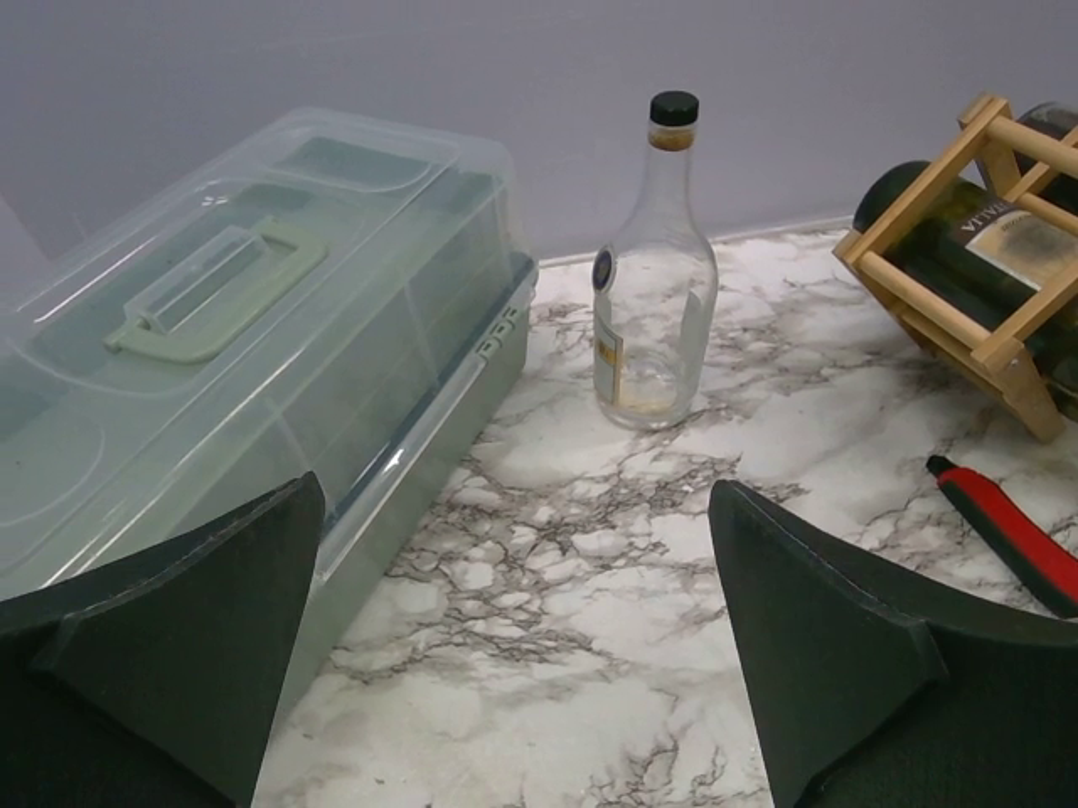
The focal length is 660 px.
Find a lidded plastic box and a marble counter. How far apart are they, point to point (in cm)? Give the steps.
Lidded plastic box: pixel (255, 335), depth ~ 32.8 cm
Marble counter: pixel (556, 640), depth ~ 43.4 cm
Gap in the image plane ~ 24.2 cm
Depth gap = 43.4 - 32.8 = 10.6 cm
Total distance = sqrt(gap in the image plane**2 + depth gap**2) = sqrt(24.2**2 + 10.6**2) = 26.4 cm
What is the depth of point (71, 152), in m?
0.55
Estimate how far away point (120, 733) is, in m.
0.08
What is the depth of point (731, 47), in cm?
59.7
